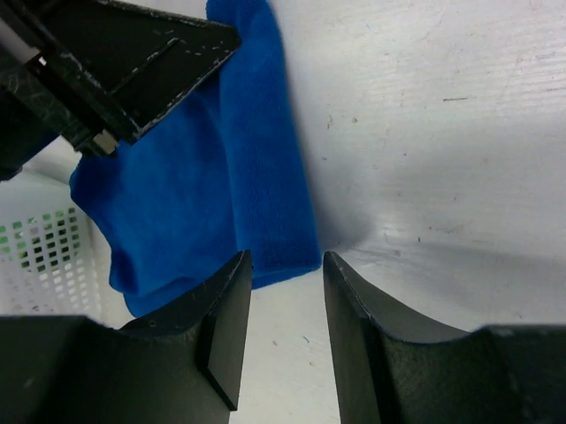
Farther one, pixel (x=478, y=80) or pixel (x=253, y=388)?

pixel (x=253, y=388)

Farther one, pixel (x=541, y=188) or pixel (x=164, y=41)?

pixel (x=164, y=41)

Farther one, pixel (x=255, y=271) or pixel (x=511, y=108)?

pixel (x=255, y=271)

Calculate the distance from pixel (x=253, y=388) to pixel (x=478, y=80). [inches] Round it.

10

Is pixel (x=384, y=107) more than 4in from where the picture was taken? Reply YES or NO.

YES

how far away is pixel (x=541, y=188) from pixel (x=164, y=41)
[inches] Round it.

7

